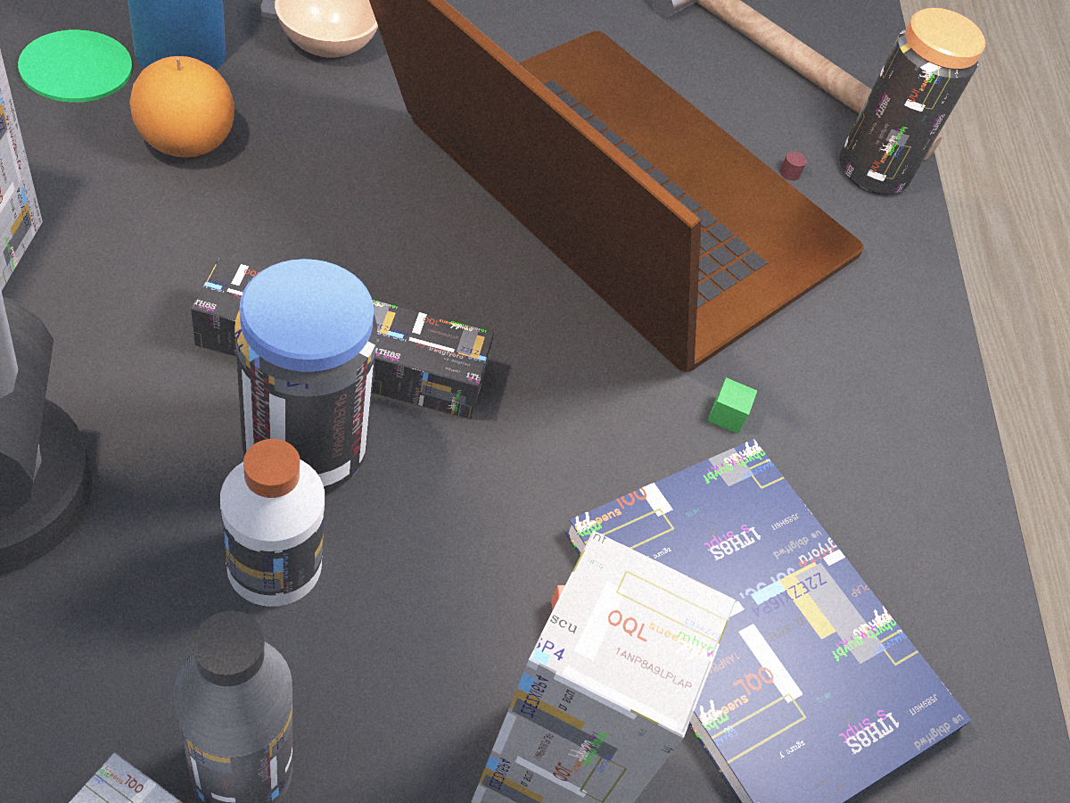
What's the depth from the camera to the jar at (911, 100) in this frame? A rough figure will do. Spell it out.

nine hundred thirty-eight millimetres

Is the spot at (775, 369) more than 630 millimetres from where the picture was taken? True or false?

true

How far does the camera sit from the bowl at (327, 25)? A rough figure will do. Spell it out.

one thousand twenty-five millimetres

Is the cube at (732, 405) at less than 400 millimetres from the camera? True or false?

false

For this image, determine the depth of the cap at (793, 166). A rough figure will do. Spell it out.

one thousand one millimetres

